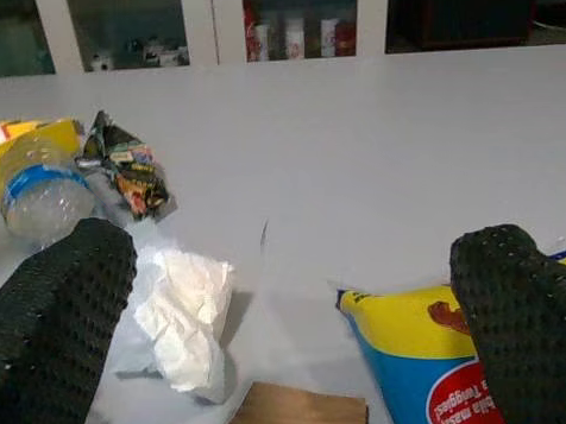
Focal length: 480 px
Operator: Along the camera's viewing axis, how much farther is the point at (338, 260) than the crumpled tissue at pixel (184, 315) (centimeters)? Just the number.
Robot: 6.2
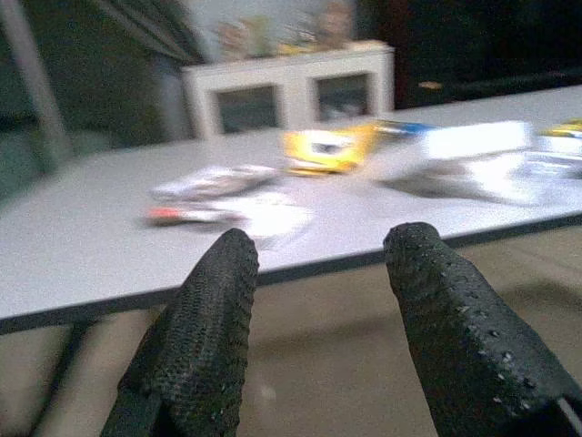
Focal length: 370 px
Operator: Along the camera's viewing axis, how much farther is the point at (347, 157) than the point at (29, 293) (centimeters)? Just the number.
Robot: 23.2
